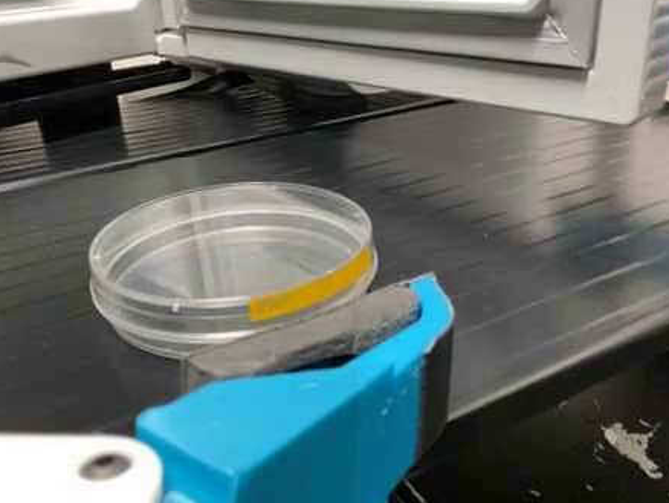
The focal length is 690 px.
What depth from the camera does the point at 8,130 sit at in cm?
46.4

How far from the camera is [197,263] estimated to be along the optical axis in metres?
0.237

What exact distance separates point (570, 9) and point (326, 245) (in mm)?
126

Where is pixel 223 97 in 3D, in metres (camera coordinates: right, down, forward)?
(-0.087, -0.121, 0.533)

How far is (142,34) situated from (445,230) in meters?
0.305

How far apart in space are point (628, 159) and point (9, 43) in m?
0.347

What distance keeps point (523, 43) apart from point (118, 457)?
9.61 inches

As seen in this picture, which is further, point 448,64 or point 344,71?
point 344,71

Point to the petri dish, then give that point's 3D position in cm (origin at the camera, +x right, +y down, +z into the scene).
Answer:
(229, 260), at (-3.7, 0.3, 24.0)

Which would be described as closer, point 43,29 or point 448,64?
point 448,64

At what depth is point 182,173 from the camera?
0.354m

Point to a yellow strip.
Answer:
(310, 289)

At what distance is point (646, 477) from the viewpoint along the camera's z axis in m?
0.346

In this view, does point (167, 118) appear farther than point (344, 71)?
Yes

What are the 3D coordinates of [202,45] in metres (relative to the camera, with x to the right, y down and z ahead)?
(-0.088, -0.137, 0.451)

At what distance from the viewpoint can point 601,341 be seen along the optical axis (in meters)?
0.195

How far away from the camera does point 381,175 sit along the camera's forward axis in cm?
33.5

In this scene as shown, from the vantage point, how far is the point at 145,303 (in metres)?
0.191

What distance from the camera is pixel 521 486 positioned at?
1.125 ft
